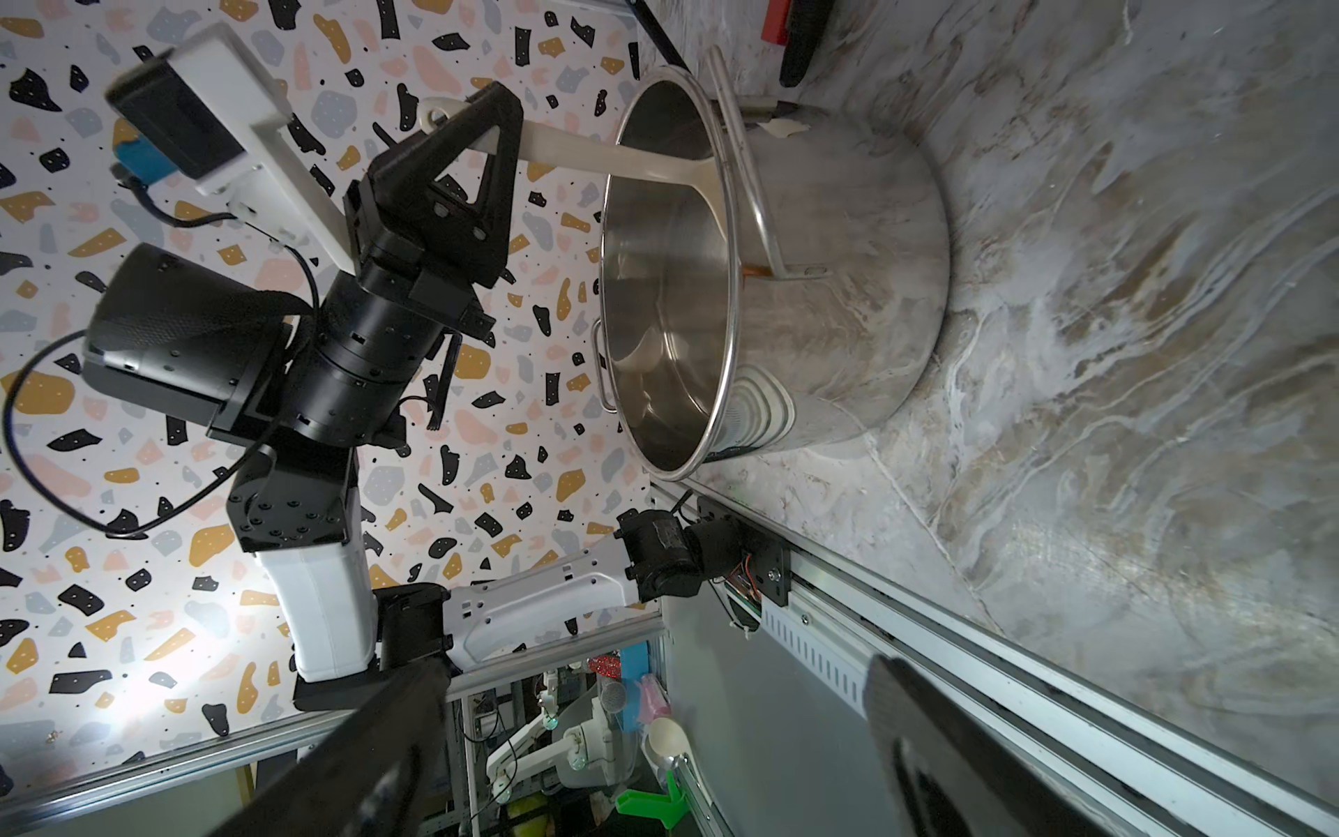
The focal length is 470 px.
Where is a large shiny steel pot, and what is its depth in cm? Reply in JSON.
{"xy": [769, 329], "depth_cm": 25.1}
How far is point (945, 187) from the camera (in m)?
0.303
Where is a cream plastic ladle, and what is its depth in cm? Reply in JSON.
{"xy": [551, 146], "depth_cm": 24.8}
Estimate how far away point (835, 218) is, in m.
0.264
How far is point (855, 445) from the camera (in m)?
0.393
